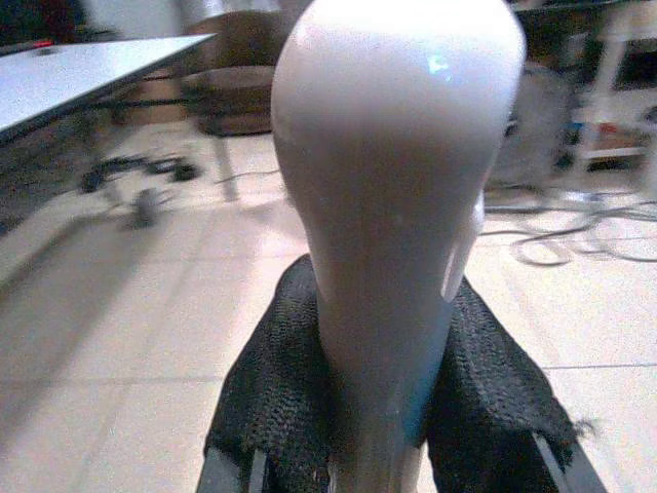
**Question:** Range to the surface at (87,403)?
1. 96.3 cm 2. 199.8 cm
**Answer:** 1

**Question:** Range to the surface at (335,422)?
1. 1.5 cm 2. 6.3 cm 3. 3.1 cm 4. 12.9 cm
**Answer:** 2

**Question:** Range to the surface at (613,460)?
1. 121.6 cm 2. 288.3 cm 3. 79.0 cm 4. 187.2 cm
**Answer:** 3

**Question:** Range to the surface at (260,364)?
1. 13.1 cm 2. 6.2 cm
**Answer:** 2

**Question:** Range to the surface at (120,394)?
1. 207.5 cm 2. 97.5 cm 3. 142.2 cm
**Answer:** 2

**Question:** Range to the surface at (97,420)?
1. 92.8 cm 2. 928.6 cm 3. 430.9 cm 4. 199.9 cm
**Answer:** 1

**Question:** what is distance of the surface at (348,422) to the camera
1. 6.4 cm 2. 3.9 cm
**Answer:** 1

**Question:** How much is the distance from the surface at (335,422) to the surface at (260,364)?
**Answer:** 1.4 cm

